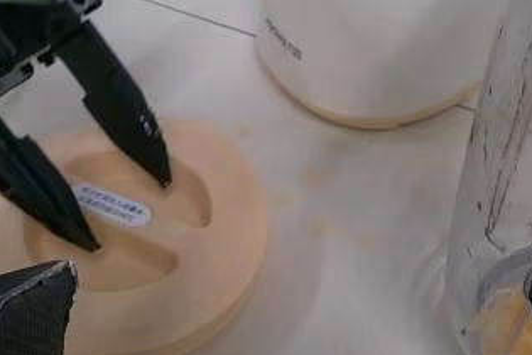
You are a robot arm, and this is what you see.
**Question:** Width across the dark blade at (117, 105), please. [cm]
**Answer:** 2.3 centimetres

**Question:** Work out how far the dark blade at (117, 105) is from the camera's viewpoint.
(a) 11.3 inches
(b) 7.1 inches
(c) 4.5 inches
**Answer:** a

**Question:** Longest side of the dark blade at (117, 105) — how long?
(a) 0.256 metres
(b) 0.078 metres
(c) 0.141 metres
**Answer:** b

